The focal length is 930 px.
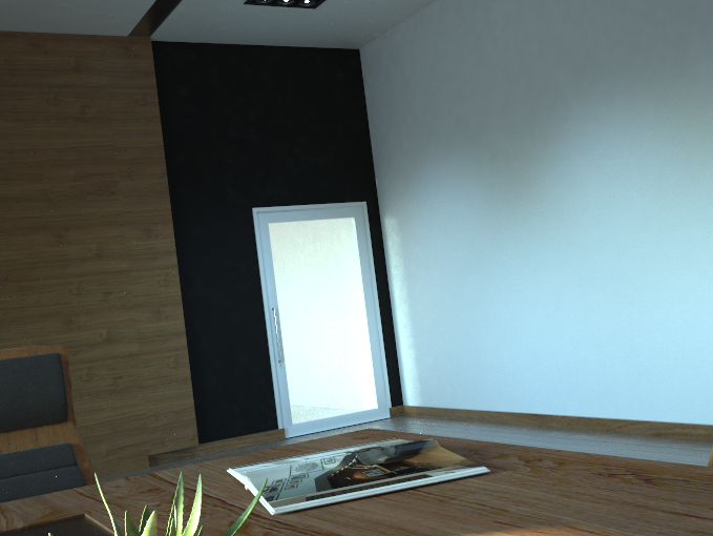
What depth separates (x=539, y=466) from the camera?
1.63 meters

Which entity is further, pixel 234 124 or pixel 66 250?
pixel 234 124

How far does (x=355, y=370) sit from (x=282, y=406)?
0.83 metres

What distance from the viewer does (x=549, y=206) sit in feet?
23.0

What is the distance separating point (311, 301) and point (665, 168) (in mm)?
4016

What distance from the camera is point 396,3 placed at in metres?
8.15

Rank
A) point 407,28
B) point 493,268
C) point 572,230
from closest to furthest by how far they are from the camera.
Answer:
point 572,230 → point 493,268 → point 407,28

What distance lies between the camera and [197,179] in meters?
8.56

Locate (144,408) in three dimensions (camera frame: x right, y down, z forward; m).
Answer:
(-1.79, 1.19, 8.05)

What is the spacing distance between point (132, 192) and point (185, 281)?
0.89 m

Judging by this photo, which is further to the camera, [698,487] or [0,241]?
[0,241]

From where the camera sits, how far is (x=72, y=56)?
807cm

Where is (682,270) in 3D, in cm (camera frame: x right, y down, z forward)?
(211, 2, 589)

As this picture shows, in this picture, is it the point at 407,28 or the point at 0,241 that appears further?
the point at 407,28

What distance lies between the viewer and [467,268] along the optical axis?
26.5 ft

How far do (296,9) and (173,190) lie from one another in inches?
75.9

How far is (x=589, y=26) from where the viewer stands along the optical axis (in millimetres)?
6465

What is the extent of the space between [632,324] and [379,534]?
17.6 feet

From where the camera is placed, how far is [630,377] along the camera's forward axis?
21.0 feet

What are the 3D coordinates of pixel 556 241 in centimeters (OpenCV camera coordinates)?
(152, -20, 699)

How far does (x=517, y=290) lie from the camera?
7.47 meters

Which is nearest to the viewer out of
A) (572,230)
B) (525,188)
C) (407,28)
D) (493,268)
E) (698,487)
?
(698,487)

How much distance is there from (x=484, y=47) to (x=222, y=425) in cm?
402
